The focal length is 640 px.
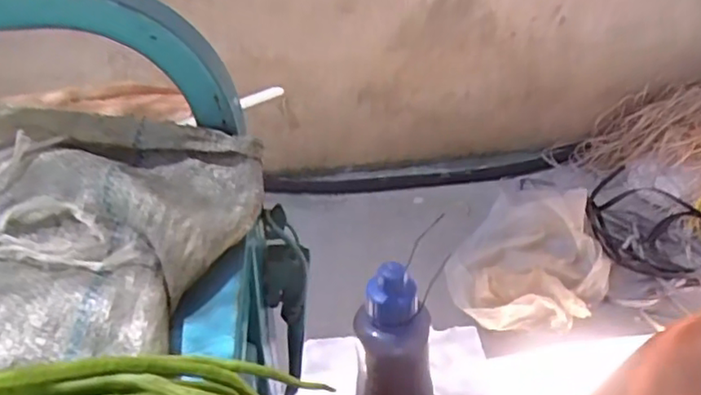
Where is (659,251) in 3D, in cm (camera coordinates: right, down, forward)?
(89.1, 15.7, 177.1)

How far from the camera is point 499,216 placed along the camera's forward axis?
1756mm

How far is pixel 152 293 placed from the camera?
1.144 ft

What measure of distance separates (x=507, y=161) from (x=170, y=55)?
1927 mm

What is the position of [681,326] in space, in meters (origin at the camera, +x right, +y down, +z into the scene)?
(0.210, 0.082, 0.390)

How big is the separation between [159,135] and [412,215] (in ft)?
5.191

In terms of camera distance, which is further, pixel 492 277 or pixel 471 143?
pixel 471 143

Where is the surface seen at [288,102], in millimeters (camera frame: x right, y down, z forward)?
(-181, -286, 1922)

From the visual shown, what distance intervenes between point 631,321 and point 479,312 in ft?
1.291

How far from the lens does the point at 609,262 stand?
164.3 centimetres

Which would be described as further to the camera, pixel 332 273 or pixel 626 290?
pixel 332 273

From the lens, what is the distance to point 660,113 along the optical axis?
2.196 metres

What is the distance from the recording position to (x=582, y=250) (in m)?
1.643

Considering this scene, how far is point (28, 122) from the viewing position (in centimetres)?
46.8

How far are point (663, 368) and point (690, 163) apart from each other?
1709 mm

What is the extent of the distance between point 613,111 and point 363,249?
1.161 m

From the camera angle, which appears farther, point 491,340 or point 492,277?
point 492,277

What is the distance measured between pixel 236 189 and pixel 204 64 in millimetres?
88

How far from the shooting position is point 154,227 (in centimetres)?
37.2

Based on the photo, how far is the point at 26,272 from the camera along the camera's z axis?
36.4cm

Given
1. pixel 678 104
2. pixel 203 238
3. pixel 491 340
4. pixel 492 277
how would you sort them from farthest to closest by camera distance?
pixel 678 104, pixel 492 277, pixel 491 340, pixel 203 238

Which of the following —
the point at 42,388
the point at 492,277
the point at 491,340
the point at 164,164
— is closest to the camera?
the point at 42,388

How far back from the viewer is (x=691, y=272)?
1620 mm
